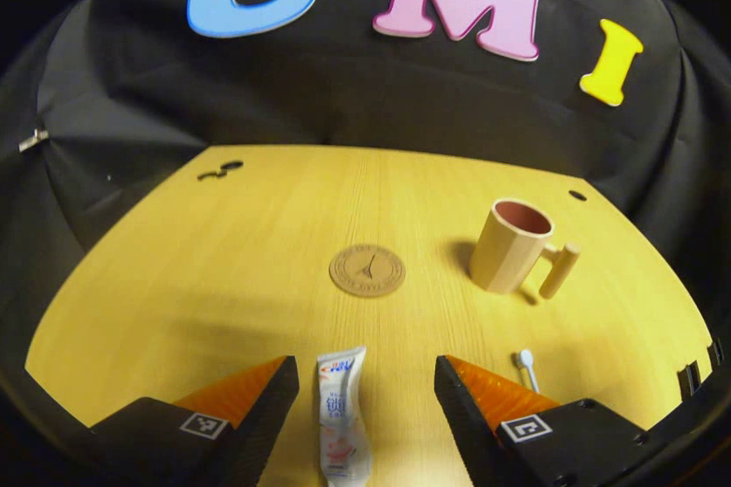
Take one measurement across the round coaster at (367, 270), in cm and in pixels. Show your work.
True size ≈ 9.6 cm
Edges: (328, 271), (405, 271)
Size in the image = 405 - 328 = 77 px
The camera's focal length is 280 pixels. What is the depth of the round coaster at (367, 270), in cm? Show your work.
Depth = focal length * true size / size in the image = 280 * 9.6 / 77 = 34.9 cm
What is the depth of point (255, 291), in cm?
29.7
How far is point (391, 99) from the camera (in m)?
0.53
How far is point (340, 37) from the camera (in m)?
0.40
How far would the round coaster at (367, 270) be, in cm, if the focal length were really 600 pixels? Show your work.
Depth = focal length * true size / size in the image = 600 * 9.6 / 77 = 74.8 cm
